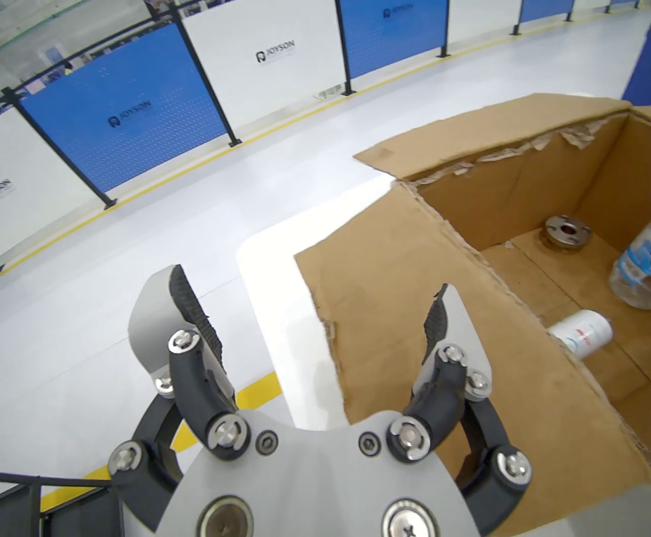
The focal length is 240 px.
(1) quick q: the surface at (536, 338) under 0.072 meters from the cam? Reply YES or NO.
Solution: NO
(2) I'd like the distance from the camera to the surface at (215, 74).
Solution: 2.14 meters
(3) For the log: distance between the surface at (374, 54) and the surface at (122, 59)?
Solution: 2.50 meters
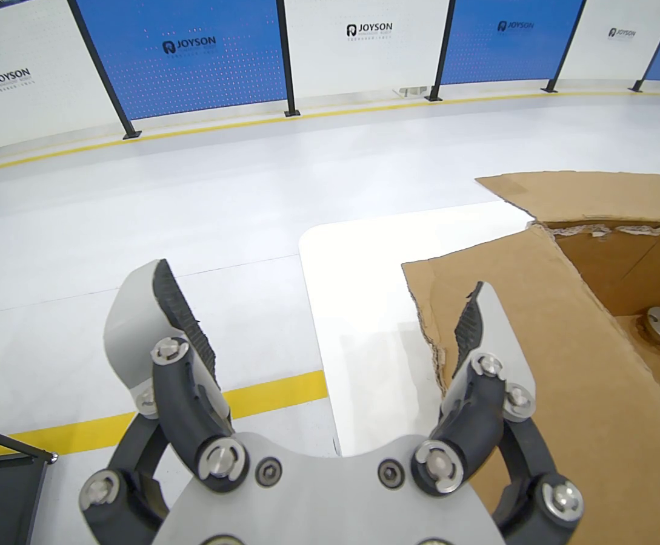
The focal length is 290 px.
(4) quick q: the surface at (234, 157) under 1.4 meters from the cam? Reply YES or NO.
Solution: NO
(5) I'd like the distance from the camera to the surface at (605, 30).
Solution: 2.79 meters
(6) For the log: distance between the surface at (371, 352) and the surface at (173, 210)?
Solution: 1.72 meters
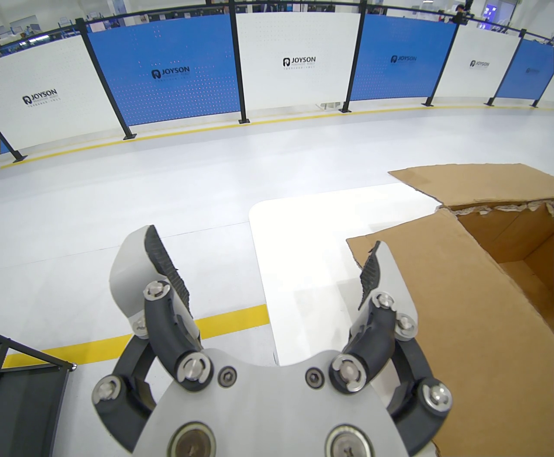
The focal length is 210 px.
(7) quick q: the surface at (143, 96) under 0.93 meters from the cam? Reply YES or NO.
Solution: NO
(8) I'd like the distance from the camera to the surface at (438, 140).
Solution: 2.25 meters
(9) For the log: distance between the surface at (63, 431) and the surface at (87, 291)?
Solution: 0.63 meters
